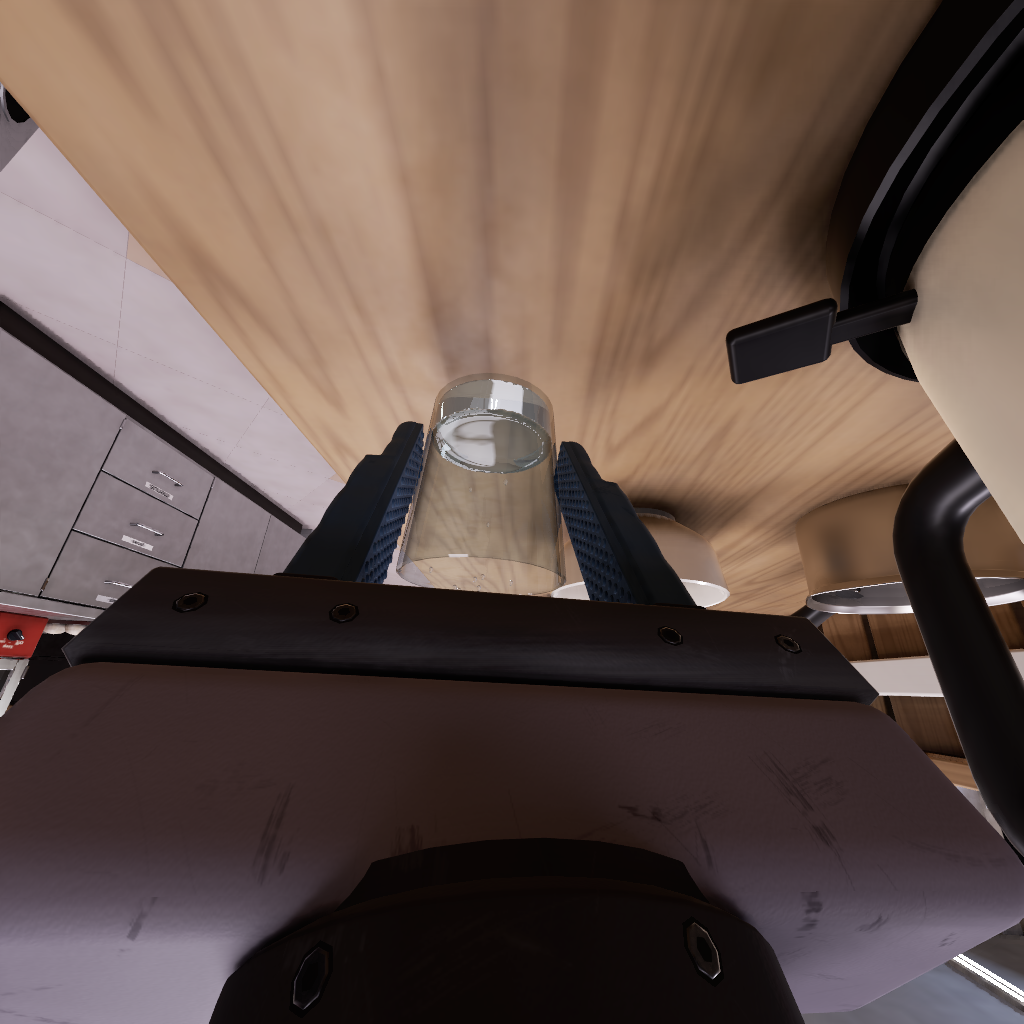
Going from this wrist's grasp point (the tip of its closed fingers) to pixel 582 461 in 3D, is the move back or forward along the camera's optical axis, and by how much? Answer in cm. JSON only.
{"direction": "back", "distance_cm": 2.4}

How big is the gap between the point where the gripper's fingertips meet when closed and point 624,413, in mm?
86

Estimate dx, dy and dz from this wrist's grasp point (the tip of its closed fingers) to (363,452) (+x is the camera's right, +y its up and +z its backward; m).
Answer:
(-0.095, 0.014, -0.087)

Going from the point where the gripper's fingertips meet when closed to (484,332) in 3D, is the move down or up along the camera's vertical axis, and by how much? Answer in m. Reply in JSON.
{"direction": "up", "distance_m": 0.053}

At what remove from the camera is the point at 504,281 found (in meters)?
0.164

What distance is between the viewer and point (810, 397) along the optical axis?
8.58 inches

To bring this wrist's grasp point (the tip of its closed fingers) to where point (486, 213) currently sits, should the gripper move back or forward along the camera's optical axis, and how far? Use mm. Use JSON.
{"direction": "back", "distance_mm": 66}

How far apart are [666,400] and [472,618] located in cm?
19.4

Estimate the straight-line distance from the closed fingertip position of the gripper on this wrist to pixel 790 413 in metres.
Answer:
0.169

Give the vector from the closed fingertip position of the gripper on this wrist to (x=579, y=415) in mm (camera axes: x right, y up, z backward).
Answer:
(50, 28, -36)

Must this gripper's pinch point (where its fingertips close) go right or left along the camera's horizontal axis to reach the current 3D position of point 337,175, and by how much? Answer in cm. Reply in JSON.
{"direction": "left", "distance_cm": 4.5}

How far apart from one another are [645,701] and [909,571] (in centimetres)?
19.2

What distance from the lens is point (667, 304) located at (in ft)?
0.557

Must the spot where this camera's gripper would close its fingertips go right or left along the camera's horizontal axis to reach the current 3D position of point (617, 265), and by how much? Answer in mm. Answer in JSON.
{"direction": "right", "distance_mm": 50}

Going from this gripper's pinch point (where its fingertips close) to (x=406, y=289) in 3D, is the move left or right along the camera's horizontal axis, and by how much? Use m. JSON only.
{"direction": "left", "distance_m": 0.033}

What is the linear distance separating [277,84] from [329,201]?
2.9 centimetres

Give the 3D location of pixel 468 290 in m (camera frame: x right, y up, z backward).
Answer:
(-0.018, 0.090, -0.168)

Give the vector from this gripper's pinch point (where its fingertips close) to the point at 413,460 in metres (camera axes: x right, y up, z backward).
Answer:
(-0.031, -0.007, 0.033)

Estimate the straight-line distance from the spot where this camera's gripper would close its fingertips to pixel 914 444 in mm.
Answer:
260

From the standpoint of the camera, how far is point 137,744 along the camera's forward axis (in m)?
0.047
